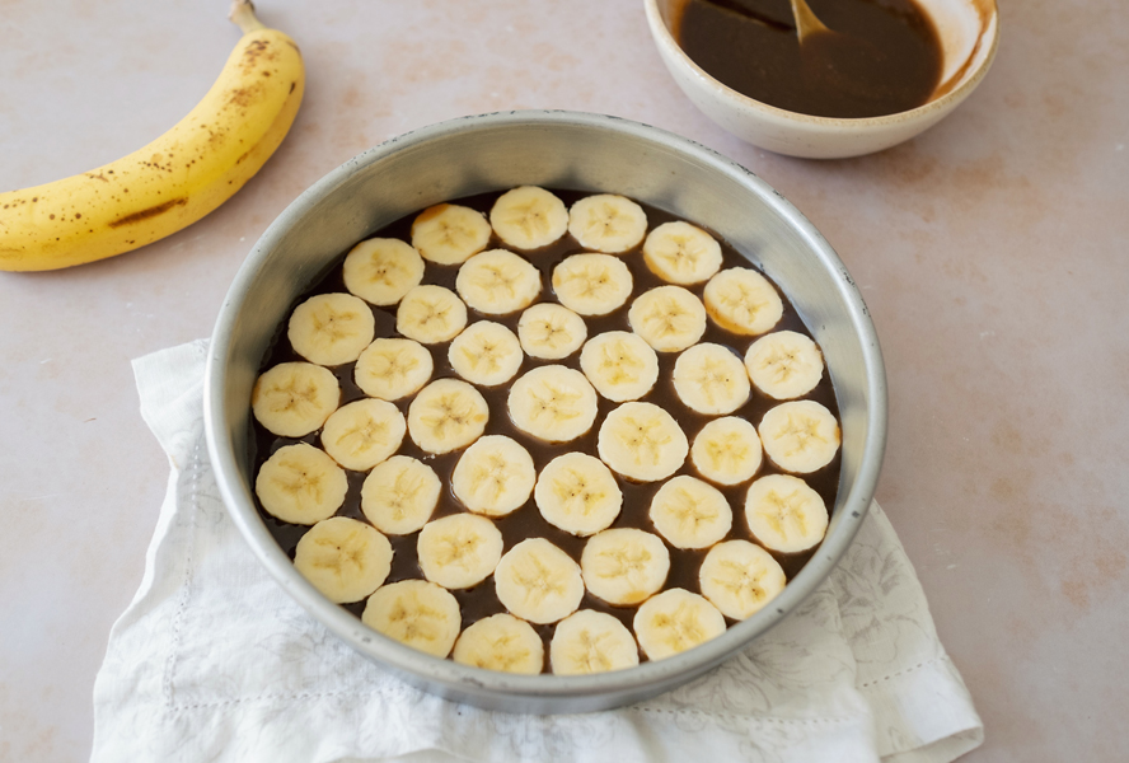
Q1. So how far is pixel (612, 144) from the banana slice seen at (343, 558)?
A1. About 0.180 m

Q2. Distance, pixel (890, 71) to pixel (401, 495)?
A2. About 0.261 m

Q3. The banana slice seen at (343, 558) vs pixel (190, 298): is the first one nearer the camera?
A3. Yes

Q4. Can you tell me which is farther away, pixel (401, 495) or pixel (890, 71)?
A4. Pixel (890, 71)

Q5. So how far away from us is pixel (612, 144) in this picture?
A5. About 0.432 m

